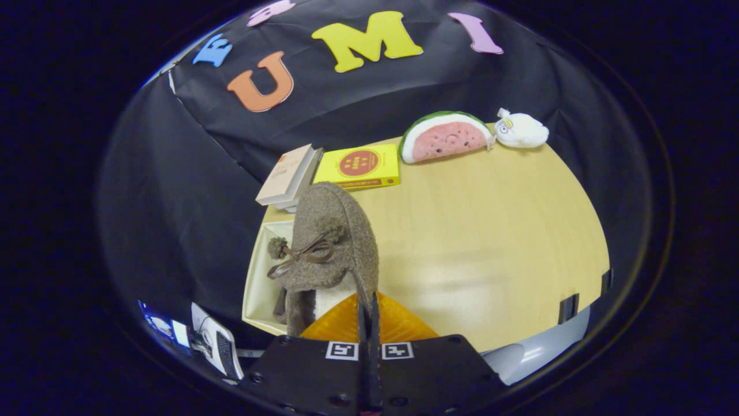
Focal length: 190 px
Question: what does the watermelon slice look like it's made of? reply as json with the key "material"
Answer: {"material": "soft plush fabric"}

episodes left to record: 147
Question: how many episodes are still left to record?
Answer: there are 147 episodes left to record.

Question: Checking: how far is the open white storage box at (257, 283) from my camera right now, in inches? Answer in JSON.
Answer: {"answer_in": 12.3}

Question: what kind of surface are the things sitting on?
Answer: a light wooden table

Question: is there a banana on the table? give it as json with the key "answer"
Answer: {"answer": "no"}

